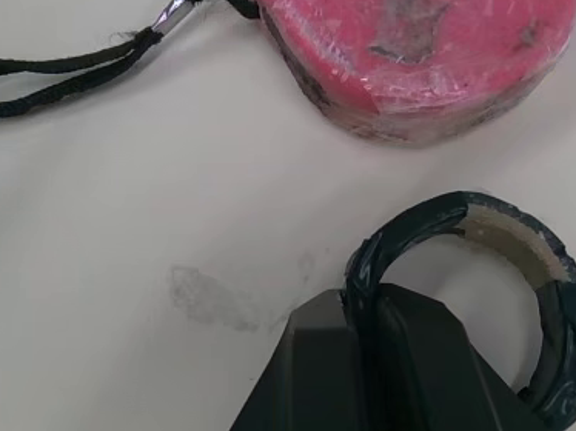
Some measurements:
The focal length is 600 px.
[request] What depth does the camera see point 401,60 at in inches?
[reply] 4 inches
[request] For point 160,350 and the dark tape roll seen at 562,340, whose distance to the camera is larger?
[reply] Point 160,350
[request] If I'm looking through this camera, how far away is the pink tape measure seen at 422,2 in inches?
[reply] 4 inches
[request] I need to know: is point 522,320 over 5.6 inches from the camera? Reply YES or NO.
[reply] NO
